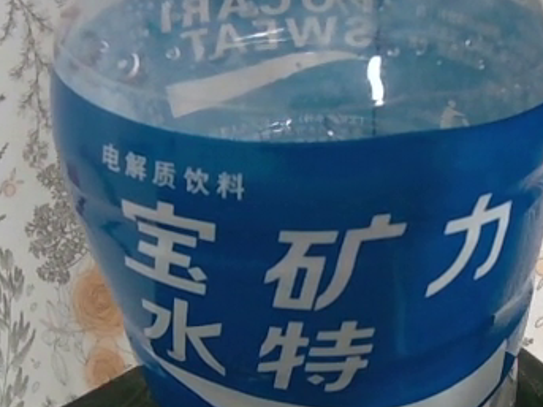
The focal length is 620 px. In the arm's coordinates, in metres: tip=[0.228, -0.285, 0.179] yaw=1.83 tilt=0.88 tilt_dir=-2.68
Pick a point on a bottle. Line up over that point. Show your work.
Bottle: pixel (320, 235)
Spot straight below the gripper: (434, 285)
Gap right in the picture: about 0.020 m, after correcting for the viewing angle (in raw pixels, the point is left of the landing spot)
Gap up in the picture: about 0.022 m
Picture right, in the arm's axes = (cos(yaw), sin(yaw)) = (cos(1.83), sin(1.83)) = (-0.256, 0.967)
Picture up, in the arm's axes = (-sin(yaw), cos(yaw)) = (-0.967, -0.256)
Move = gap right * picture right + gap up * picture up = 0.020 * (-0.256, 0.967) + 0.022 * (-0.967, -0.256) = (-0.026, 0.014) m
Goal = tip + move = (0.228, -0.285) + (-0.026, 0.014) = (0.202, -0.271) m
Length of the move = sqrt((-0.026)^2 + 0.014^2) = 0.030 m
Lined up already (within 0.02 m)? 0.030 >= 0.02, so no
